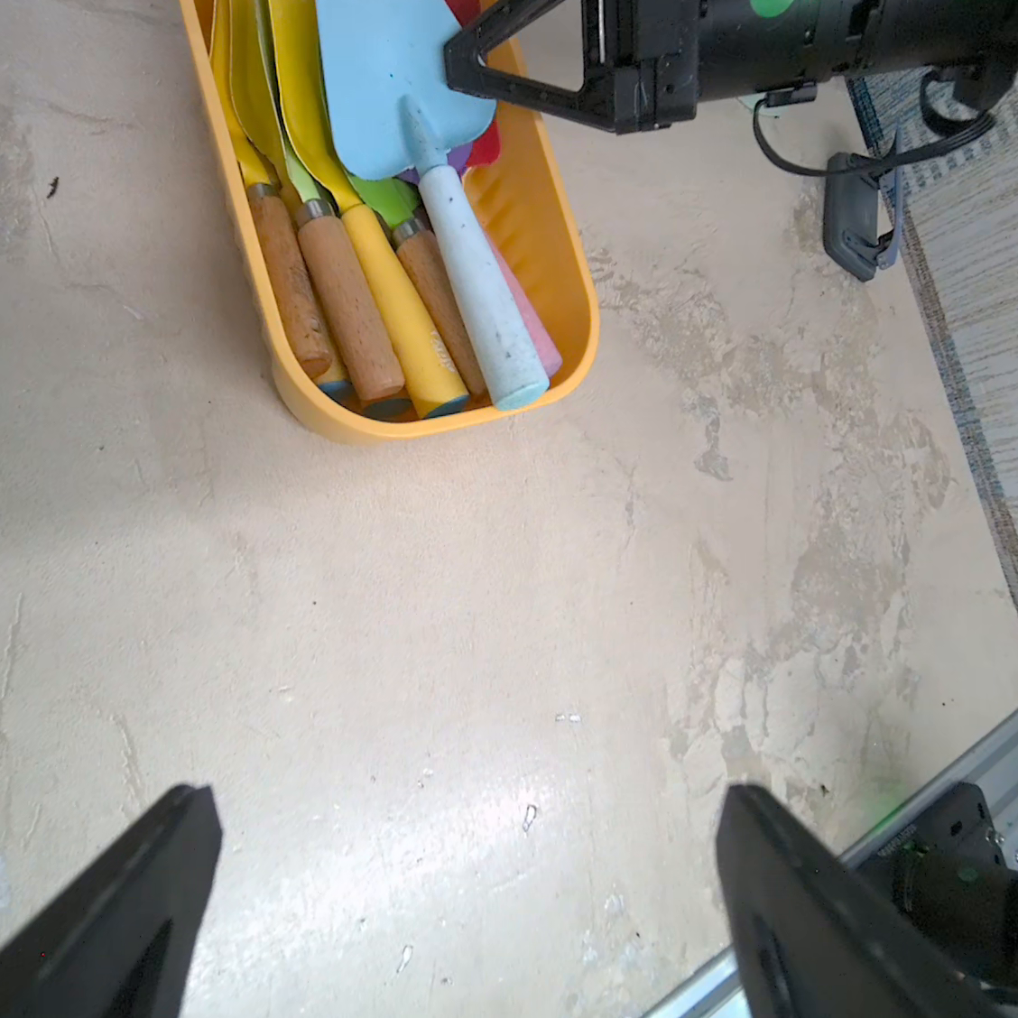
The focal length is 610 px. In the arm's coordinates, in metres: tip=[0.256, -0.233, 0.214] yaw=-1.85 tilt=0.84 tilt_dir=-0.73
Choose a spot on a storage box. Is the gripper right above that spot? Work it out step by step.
Storage box: pixel (514, 188)
Where the gripper would land: (274, 710)
Error right in the picture ≈ 0.099 m
Error up in the picture ≈ 0.249 m
Picture right, in the arm's axes = (cos(yaw), sin(yaw)) = (cos(-1.85), sin(-1.85)) = (-0.276, -0.961)
Picture up, in the arm's axes = (-sin(yaw), cos(yaw)) = (0.961, -0.276)
Move = error right * picture right + error up * picture up = 0.099 * (-0.276, -0.961) + 0.249 * (0.961, -0.276) = (0.212, -0.164) m
Target = tip + move = (0.256, -0.233) + (0.212, -0.164) = (0.468, -0.397) m
Distance to move = sqrt(0.212^2 + (-0.164)^2) = 0.268 m
Lined up (within 0.02 m)? 0.268 >= 0.02, so no
